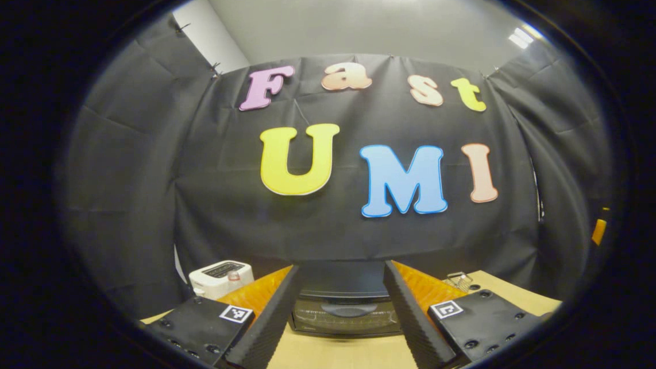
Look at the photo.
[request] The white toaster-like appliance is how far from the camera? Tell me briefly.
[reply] About 41.3 centimeters from the camera.
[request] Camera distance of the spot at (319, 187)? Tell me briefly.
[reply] About 70.1 centimeters from the camera.
